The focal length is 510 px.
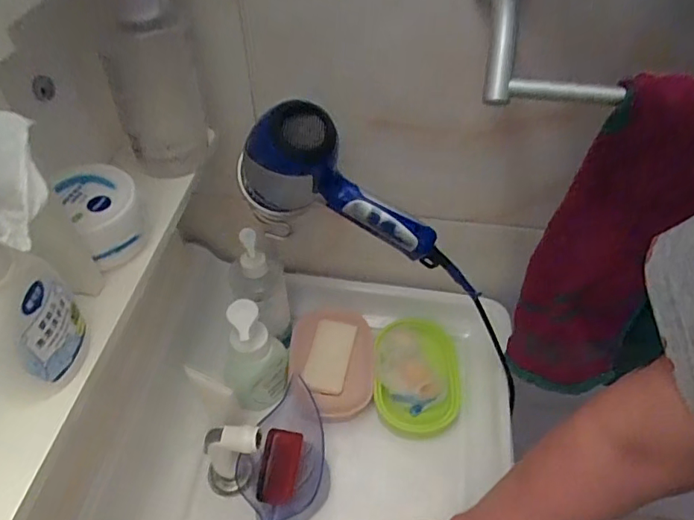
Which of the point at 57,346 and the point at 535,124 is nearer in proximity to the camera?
the point at 57,346

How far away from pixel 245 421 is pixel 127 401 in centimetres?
16.6

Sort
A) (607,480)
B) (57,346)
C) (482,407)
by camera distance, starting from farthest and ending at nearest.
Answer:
1. (482,407)
2. (607,480)
3. (57,346)

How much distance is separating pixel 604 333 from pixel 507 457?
196 mm

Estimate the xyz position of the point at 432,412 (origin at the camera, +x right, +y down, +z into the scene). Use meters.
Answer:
(0.105, 0.186, 0.624)

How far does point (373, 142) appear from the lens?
598 millimetres

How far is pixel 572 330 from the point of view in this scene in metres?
0.529

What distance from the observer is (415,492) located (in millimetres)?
596

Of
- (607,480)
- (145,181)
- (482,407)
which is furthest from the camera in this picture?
(482,407)

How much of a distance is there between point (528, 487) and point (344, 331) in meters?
0.318

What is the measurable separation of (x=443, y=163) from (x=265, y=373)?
1.093 ft

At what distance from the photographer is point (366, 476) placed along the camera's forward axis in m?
0.606

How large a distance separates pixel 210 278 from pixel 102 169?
34.6 centimetres

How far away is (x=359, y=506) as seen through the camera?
58.9 cm

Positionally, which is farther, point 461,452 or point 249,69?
point 461,452

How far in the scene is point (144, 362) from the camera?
0.702 m

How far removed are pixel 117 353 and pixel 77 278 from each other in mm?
333

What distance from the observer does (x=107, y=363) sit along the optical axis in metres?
0.671

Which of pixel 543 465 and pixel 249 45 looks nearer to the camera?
pixel 543 465

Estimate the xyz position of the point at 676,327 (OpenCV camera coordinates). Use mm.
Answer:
(205, 42, 320)

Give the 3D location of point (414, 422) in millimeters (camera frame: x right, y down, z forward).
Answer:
(81, 196, 618)

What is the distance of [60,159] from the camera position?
0.426 m

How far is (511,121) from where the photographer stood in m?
0.516
